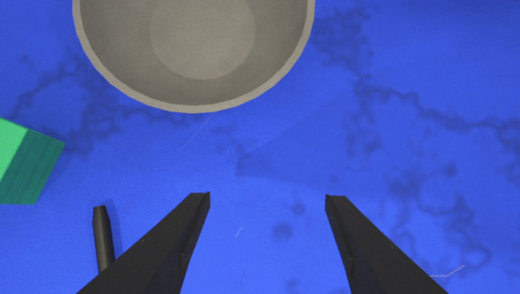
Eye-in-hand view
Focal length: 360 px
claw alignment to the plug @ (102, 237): 6.9 cm to the left / 2.1 cm down.
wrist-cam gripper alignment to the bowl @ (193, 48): 3.5 cm to the left / 5.5 cm up.
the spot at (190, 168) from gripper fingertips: 4.6 cm.
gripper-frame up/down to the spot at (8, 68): 4.6 cm up.
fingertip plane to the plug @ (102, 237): 0.8 cm.
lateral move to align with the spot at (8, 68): 12.1 cm to the left.
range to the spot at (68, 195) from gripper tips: 9.0 cm.
